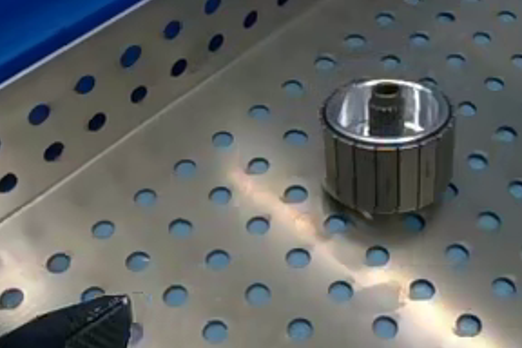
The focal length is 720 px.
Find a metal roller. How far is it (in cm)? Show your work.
Position in the image: (388, 127)
Edges: (387, 80), (387, 212)
Apparent span = 212 - 80 = 132 px
Physical span: about 4.0 cm
Depth = focal length * physical span / apparent span = 720 * 4.0 / 132 = 21.8 cm
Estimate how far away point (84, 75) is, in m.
0.20
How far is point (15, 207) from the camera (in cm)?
21.6
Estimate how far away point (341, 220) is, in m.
0.22
